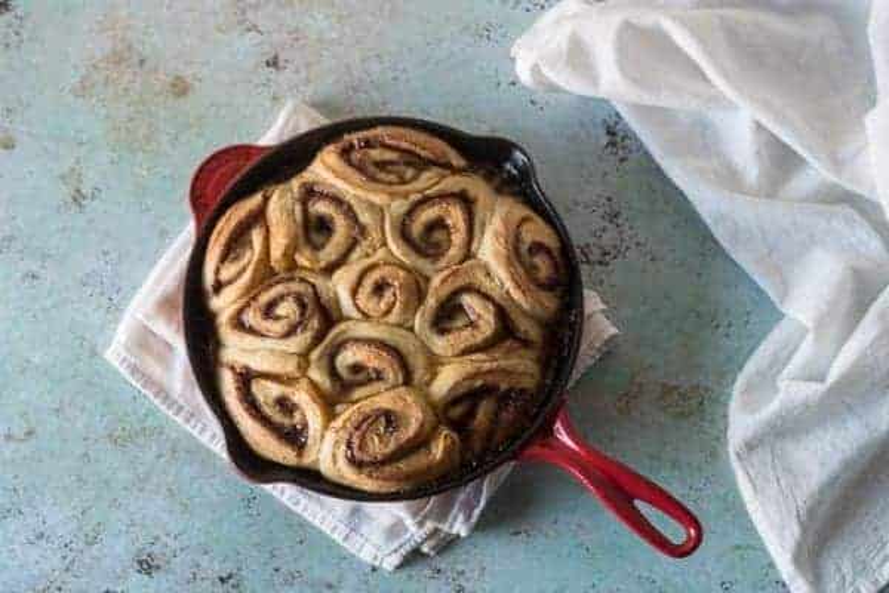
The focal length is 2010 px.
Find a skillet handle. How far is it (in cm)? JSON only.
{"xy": [615, 487], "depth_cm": 132.1}
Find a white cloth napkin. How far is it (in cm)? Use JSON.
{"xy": [185, 405], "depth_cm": 141.2}
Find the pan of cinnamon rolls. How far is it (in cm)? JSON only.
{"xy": [384, 309], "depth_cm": 129.8}
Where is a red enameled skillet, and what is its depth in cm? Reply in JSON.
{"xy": [553, 411], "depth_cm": 132.4}
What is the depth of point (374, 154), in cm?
134.1
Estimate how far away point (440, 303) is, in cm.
130.5
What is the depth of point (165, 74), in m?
1.483
